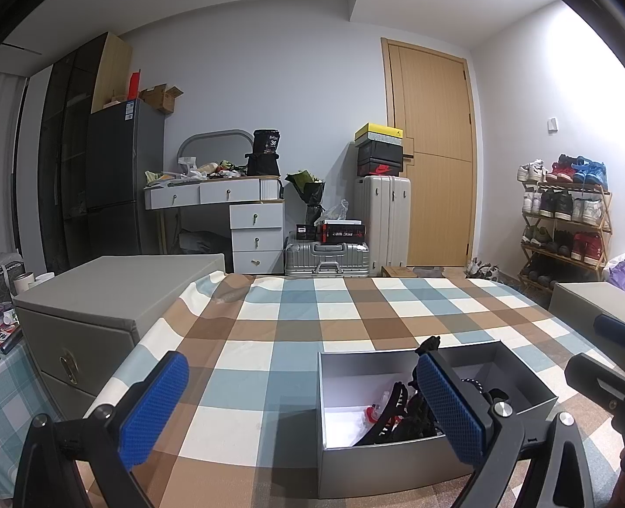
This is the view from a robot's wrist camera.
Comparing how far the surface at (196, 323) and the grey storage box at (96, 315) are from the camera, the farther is the surface at (196, 323).
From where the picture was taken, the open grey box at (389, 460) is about 111 mm away.
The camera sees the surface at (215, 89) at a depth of 1840 mm.
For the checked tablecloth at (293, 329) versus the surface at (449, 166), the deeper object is the surface at (449, 166).
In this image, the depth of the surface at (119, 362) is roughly 277 mm.
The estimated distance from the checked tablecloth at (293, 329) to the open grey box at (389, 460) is 262 mm.
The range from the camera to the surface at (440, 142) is 2054 mm.
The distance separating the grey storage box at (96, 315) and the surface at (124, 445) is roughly 340 mm.
